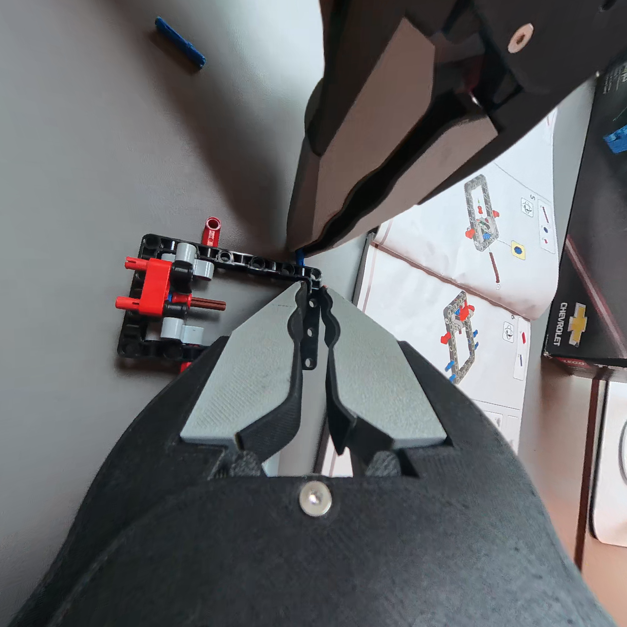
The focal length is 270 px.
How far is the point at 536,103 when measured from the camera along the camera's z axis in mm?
97

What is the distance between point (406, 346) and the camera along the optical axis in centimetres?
9.3

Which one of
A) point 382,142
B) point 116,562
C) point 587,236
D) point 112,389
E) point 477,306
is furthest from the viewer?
point 587,236

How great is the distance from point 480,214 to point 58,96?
27.3cm

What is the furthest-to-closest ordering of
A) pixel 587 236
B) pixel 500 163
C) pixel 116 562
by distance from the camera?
pixel 587 236 > pixel 500 163 > pixel 116 562

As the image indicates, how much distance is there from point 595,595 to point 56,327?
0.544 metres

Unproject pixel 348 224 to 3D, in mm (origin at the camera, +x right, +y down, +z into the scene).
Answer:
(17, -44, 132)

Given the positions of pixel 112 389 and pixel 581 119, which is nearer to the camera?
pixel 112 389

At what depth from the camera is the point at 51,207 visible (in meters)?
0.114

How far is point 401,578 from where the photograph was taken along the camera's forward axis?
4.1 centimetres

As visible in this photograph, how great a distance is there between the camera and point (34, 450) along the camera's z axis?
108 mm

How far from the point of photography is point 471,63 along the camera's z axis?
9.7 cm

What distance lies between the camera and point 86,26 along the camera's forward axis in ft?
0.401

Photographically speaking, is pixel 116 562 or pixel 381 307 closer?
pixel 116 562

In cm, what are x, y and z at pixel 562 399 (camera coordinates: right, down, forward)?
(25.9, 9.0, 28.1)

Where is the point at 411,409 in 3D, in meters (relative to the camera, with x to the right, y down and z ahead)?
(0.026, 0.025, 0.071)

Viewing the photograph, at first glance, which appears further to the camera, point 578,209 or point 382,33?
point 578,209

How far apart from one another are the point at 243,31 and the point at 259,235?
11.6 cm

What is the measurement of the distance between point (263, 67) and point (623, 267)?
33.8cm

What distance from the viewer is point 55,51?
117 millimetres

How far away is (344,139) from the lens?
93 millimetres

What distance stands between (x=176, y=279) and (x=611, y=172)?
17.06 inches

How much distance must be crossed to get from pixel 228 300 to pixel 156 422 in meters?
0.083
